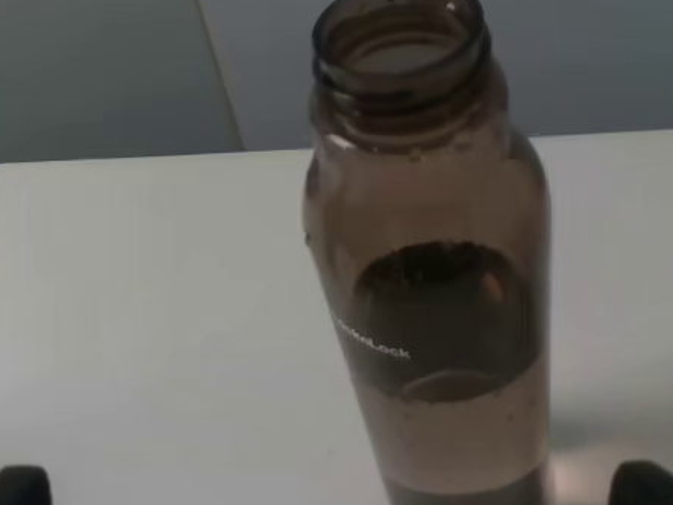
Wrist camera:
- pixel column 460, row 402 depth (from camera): 27.0 cm
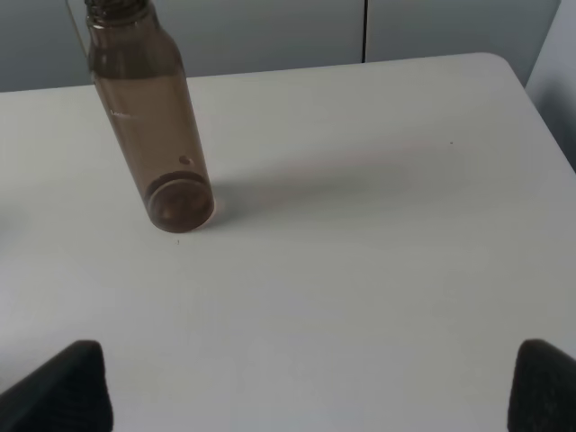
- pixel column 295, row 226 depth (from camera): 49.7 cm
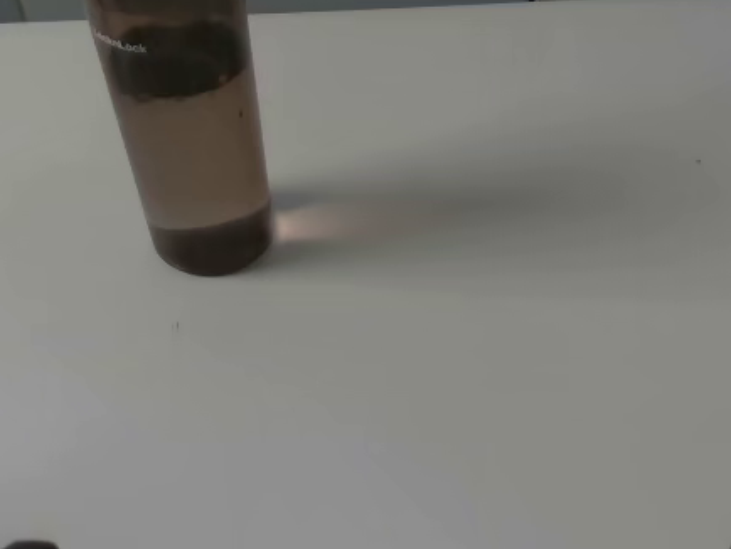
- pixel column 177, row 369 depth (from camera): 46.2 cm
